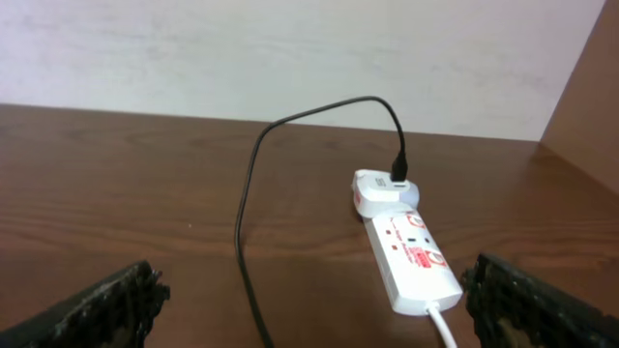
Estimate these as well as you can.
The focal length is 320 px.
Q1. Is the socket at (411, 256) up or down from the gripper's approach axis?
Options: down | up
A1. down

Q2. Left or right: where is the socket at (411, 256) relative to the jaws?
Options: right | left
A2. right

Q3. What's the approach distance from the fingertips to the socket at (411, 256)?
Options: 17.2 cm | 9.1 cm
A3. 17.2 cm

